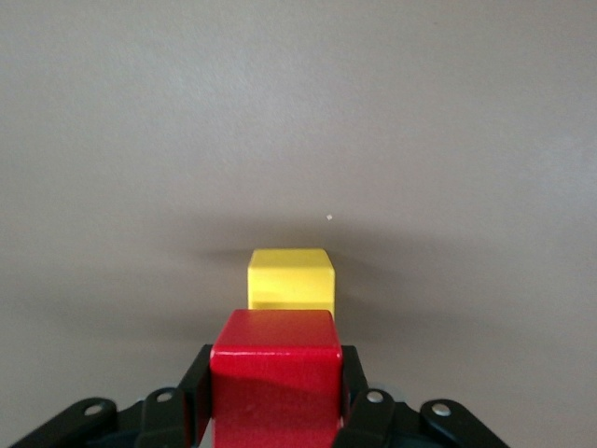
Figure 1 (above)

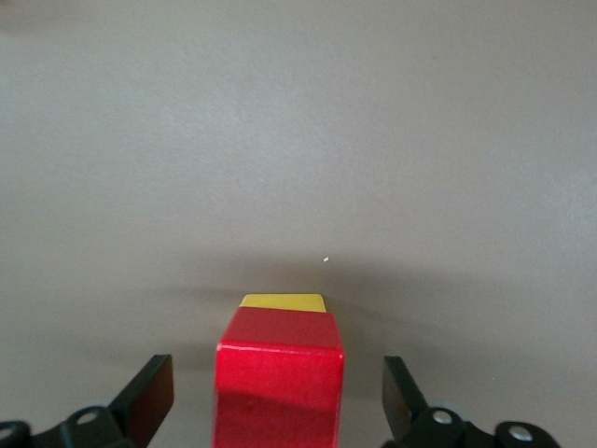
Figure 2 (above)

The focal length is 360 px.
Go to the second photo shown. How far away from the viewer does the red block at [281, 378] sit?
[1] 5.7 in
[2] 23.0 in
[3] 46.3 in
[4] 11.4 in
1
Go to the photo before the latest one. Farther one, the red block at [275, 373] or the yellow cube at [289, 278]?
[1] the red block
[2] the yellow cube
2
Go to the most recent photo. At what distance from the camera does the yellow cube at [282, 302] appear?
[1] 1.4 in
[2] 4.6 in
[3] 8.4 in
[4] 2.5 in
3
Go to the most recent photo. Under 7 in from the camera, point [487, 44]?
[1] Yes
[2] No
2
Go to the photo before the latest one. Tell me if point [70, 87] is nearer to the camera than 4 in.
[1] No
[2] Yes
1
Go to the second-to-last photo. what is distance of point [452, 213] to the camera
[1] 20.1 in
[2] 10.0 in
2
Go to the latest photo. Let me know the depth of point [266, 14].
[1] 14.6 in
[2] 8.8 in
2
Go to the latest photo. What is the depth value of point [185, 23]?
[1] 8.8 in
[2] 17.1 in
1
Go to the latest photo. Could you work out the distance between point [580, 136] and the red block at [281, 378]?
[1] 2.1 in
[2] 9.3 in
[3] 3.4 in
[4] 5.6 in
2
